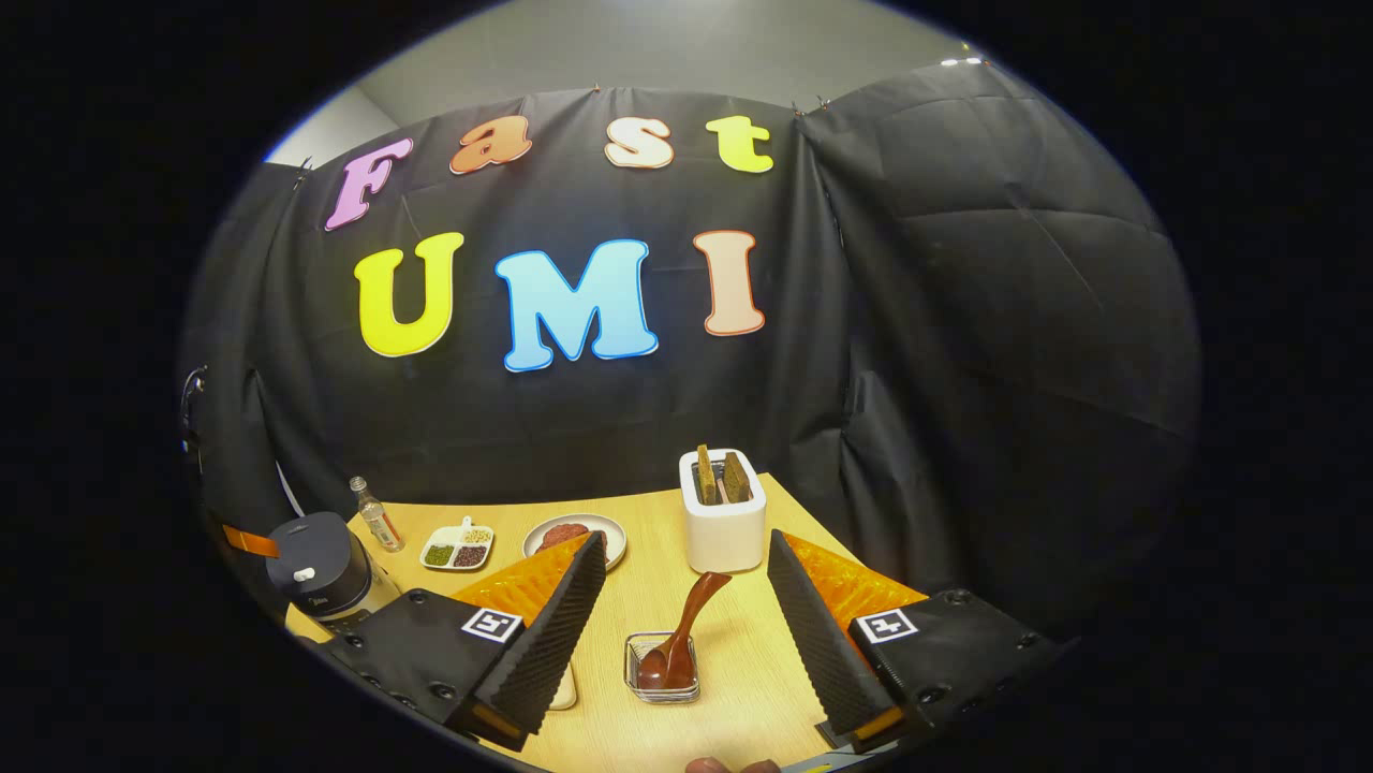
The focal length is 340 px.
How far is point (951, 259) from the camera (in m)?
0.558
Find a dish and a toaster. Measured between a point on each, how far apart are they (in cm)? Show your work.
Dish: pixel (458, 547), depth ≈ 52.1 cm
Toaster: pixel (723, 523), depth ≈ 46.1 cm
Gap across the image ≈ 54.0 cm
Depth gap = 52.1 − 46.1 = 6.0 cm
Distance = √(gap across the image² + depth gap²) = √(54.0² + 6.0²) = 54.3 cm
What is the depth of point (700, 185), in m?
0.764
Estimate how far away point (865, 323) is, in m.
0.879
